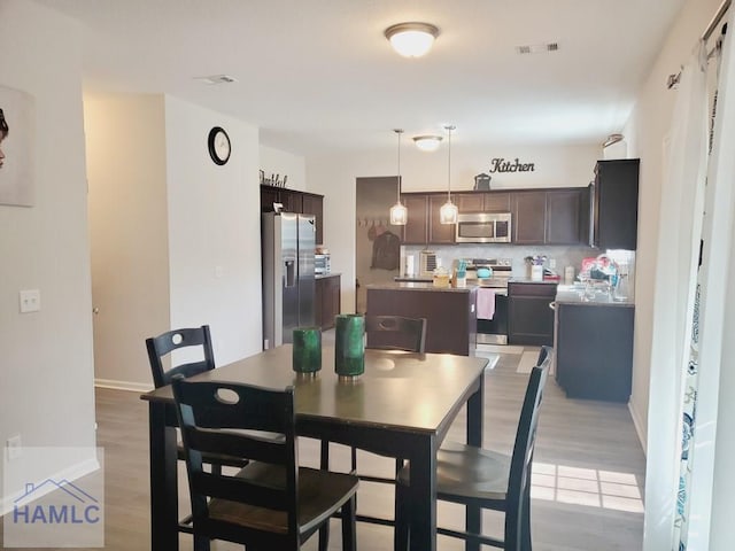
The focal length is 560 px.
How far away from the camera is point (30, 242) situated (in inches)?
118

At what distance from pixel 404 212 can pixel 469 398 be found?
4693 mm

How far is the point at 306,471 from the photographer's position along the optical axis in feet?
6.90

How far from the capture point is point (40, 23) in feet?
10.1

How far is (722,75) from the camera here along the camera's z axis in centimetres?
169

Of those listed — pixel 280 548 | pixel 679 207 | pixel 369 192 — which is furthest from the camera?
pixel 369 192

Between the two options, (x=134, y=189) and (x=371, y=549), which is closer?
(x=371, y=549)

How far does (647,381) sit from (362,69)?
2982 millimetres

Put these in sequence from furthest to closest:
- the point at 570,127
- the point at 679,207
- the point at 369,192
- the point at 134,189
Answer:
the point at 369,192, the point at 570,127, the point at 134,189, the point at 679,207

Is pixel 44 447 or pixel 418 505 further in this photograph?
pixel 44 447

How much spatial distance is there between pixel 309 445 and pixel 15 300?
6.36 ft

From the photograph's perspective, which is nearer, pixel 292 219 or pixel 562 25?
pixel 562 25

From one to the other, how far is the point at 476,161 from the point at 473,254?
1329 millimetres

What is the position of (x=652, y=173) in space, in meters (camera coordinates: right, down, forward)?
(2.00, -0.71, 3.95)

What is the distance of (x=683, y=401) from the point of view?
207cm

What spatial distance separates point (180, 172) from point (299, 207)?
2.84 meters

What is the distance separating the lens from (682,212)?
7.30ft

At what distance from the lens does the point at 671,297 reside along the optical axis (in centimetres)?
241

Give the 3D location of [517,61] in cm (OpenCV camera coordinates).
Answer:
(106, -152, 399)

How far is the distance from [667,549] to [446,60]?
3.19 m

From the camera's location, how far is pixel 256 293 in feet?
20.9

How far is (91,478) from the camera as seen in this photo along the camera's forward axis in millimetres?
3295

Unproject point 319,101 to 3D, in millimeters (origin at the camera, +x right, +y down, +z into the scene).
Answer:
(-436, -1590, 5148)
